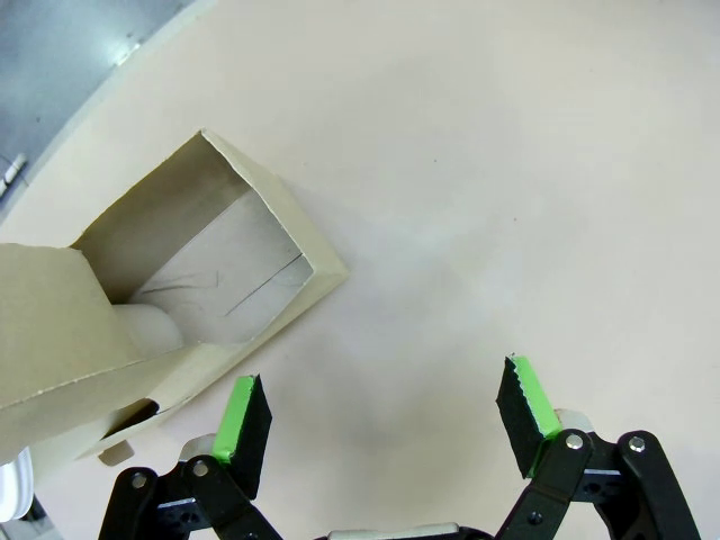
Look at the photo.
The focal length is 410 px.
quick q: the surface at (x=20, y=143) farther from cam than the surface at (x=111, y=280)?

Yes.

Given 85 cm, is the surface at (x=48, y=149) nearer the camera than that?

No.

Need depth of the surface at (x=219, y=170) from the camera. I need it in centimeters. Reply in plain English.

The estimated depth of the surface at (x=219, y=170) from the camera is 21.1 cm.

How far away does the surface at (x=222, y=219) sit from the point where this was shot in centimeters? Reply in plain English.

In this image, the depth of the surface at (x=222, y=219) is roughly 25.6 cm.

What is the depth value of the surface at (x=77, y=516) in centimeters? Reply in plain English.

The surface at (x=77, y=516) sits 26.7 cm from the camera.

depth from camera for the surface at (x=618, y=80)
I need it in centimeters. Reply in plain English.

The distance from the camera to the surface at (x=618, y=80) comes out to 22.2 cm.

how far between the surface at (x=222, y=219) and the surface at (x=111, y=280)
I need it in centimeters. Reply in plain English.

A string stretched from the surface at (x=222, y=219) to the surface at (x=111, y=280) would measure 8.3 cm.

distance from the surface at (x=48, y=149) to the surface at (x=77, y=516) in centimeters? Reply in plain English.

The estimated distance from the surface at (x=77, y=516) to the surface at (x=48, y=149) is 167.9 cm.

